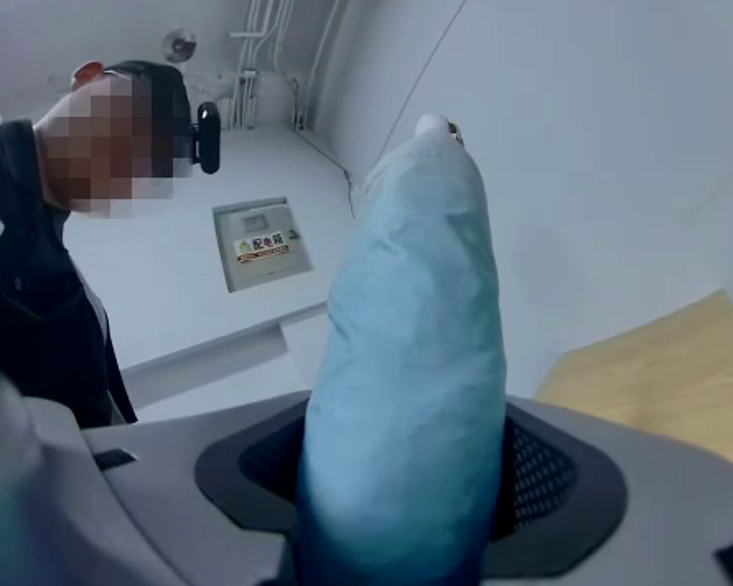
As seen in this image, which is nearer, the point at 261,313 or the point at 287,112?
the point at 261,313

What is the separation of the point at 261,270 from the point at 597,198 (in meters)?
1.51

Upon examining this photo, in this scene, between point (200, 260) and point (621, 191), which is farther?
point (200, 260)

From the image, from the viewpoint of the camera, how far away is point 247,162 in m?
1.55

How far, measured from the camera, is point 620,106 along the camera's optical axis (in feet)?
1.20

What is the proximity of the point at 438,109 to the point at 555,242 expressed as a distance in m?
0.78

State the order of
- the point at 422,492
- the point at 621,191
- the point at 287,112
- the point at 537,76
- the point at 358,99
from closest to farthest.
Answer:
the point at 422,492, the point at 621,191, the point at 537,76, the point at 358,99, the point at 287,112

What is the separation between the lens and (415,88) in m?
0.98

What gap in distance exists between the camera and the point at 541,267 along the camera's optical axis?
2.559ft

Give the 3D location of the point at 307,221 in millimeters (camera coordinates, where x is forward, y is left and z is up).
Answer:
(1499, 371, 433)

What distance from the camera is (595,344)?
65.1cm

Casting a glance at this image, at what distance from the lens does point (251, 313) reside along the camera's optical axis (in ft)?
3.84

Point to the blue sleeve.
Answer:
(402, 382)

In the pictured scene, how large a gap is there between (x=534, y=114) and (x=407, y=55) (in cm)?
78.1

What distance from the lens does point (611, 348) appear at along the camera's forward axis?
21.47 inches

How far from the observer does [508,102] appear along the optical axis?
658mm

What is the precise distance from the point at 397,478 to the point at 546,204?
93.7 centimetres

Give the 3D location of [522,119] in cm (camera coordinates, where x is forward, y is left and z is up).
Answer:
(64.1, -53.1, 60.9)
